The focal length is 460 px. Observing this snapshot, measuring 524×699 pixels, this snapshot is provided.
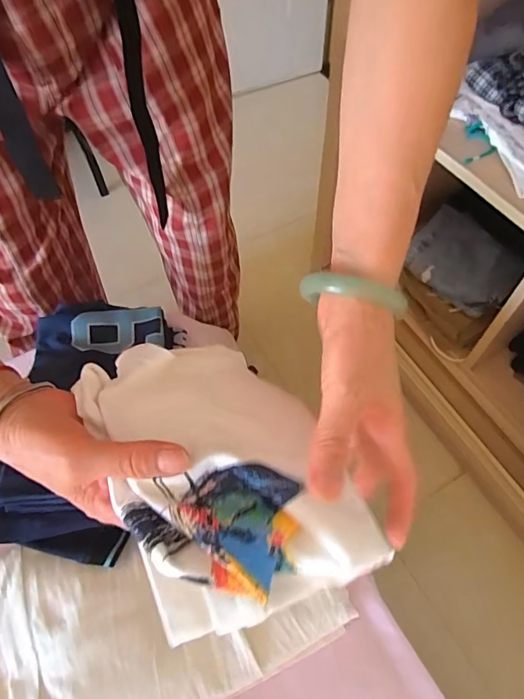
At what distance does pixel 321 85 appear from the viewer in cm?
176.4

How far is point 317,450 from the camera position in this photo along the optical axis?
0.241 m

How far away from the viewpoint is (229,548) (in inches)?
9.02

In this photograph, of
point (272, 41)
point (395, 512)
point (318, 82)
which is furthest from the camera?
point (318, 82)

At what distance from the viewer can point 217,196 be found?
57.4cm

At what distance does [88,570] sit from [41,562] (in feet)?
0.140

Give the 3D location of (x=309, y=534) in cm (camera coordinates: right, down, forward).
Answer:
(2.6, 10.0, 24.7)

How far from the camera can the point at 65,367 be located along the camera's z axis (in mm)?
503

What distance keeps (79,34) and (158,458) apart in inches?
15.57

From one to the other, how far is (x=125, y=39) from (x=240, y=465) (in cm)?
38.3

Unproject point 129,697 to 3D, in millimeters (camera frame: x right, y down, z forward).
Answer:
(-105, 276, 362)

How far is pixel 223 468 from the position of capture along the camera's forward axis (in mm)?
260

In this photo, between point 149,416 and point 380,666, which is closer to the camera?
point 149,416

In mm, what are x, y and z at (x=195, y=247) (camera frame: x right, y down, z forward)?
(-91, -139, 621)

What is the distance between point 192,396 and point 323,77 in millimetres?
1825

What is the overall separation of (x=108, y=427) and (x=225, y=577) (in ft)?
0.378

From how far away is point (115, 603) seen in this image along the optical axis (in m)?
0.402

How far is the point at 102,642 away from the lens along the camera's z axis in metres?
0.383

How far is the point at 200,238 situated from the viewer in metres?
0.610

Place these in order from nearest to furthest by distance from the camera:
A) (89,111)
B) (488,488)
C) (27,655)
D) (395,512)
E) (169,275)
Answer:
(395,512) → (27,655) → (89,111) → (169,275) → (488,488)

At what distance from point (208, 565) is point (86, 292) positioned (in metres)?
0.639

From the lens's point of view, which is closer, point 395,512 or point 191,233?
point 395,512

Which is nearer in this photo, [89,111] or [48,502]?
[48,502]
